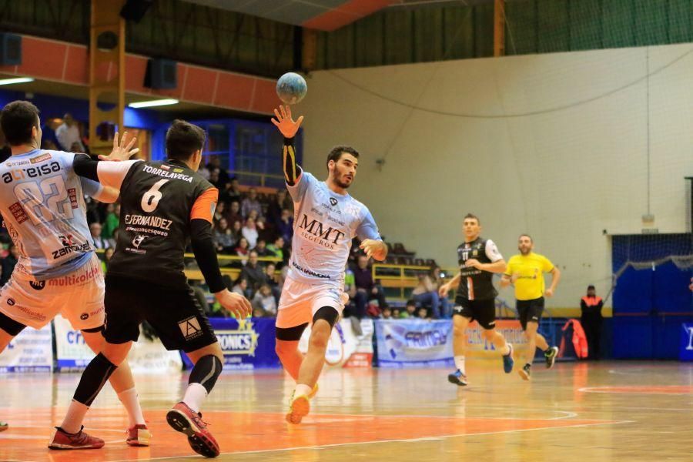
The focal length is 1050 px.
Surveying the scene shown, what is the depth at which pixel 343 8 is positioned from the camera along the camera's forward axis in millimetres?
33094

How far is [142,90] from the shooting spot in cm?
3133

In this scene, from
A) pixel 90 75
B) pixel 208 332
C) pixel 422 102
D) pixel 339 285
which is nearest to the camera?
pixel 208 332

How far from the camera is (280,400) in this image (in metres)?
12.3

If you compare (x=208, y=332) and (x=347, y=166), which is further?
(x=347, y=166)

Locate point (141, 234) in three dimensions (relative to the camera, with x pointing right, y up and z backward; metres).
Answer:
(-1.28, -0.02, -6.54)

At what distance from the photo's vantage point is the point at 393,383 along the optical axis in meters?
17.0

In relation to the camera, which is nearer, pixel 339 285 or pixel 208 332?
pixel 208 332

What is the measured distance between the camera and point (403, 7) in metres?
35.0

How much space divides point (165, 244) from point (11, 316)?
1.48 m

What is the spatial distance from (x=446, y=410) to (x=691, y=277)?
21683mm

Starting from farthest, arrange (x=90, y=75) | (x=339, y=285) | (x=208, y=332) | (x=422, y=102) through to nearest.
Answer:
(x=422, y=102) → (x=90, y=75) → (x=339, y=285) → (x=208, y=332)

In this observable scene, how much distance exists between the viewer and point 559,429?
832 cm

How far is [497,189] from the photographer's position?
33.3m

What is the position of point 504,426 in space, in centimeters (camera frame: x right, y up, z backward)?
(130, -161, -862)

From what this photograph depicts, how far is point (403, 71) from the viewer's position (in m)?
34.7

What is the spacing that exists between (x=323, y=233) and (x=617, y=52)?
24.6 meters

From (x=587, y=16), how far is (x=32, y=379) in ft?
71.1

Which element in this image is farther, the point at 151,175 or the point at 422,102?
the point at 422,102

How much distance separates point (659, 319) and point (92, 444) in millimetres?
26645

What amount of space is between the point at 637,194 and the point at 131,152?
25755 mm

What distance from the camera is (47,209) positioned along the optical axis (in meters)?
7.11

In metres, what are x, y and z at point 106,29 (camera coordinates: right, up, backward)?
(-6.66, 5.59, -29.17)
